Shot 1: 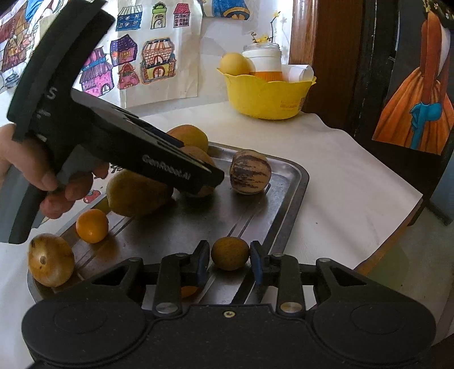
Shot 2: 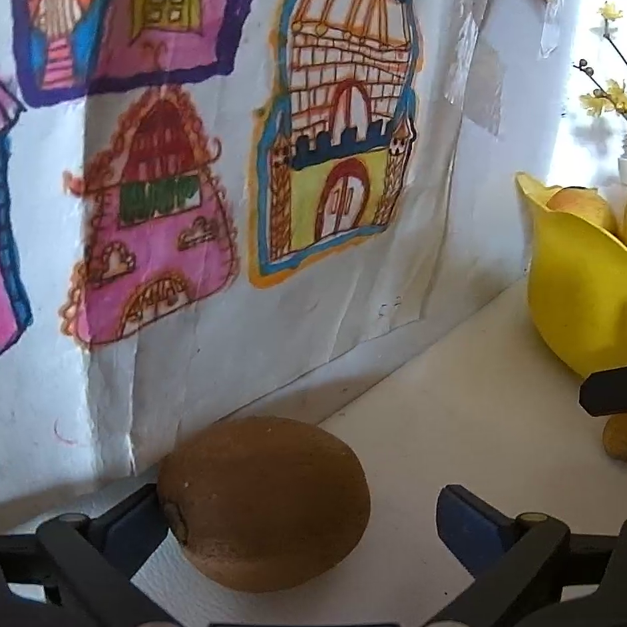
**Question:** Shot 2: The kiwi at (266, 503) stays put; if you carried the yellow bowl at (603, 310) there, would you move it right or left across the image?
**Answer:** left

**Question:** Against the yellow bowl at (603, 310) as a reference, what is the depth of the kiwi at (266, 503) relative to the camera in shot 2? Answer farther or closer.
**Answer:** closer

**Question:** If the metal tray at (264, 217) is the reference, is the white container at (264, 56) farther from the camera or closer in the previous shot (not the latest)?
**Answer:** farther

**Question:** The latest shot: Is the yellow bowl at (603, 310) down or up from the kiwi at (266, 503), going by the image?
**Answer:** up

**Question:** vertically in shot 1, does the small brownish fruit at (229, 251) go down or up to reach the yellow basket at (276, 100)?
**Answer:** up

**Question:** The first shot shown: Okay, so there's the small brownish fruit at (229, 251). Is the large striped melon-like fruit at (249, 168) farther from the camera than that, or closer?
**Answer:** farther

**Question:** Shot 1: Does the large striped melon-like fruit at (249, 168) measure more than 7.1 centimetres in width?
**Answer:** no

